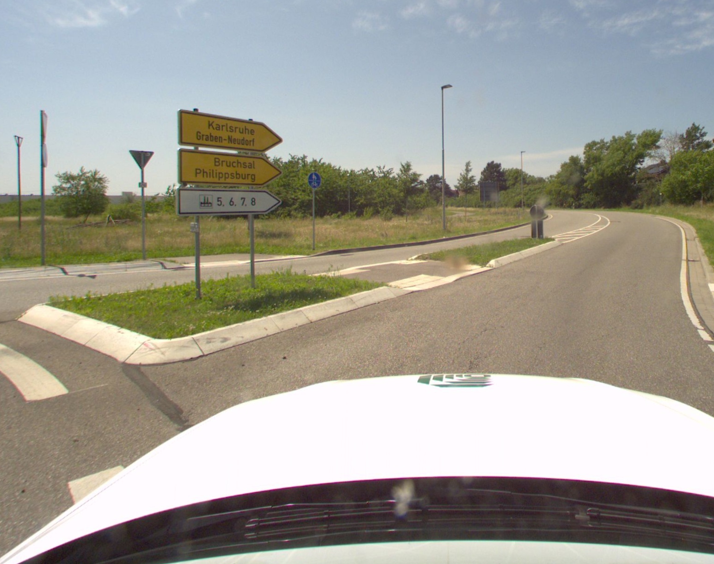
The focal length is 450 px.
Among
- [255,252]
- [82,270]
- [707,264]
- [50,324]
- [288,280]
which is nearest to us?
[50,324]

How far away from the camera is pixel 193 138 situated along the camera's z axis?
6.93m

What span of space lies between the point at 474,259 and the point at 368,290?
5.30 m

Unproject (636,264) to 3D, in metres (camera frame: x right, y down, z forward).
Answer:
(7.49, -0.36, 10.96)

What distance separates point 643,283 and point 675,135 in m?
58.0

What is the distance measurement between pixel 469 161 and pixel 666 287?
34007mm

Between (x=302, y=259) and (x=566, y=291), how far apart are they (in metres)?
9.44

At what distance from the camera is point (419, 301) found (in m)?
7.41

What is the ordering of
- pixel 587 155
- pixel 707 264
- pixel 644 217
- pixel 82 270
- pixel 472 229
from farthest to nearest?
1. pixel 587 155
2. pixel 644 217
3. pixel 472 229
4. pixel 82 270
5. pixel 707 264

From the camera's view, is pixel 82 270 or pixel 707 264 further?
pixel 82 270

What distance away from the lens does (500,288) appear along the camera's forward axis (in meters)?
8.32

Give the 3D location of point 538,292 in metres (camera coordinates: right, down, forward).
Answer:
(3.26, 0.23, 7.69)

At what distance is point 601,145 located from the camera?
2648 inches

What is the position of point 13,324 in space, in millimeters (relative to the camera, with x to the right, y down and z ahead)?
(-4355, 451, 7093)

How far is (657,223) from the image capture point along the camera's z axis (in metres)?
25.8

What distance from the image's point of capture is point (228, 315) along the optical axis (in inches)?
239

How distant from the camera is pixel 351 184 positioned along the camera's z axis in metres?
59.7

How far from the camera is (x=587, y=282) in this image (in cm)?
853

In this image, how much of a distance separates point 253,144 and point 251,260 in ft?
27.1

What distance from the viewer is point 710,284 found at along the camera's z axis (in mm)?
7746

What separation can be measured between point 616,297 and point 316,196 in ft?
163

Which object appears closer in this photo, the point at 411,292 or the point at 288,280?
the point at 411,292

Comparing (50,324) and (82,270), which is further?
(82,270)
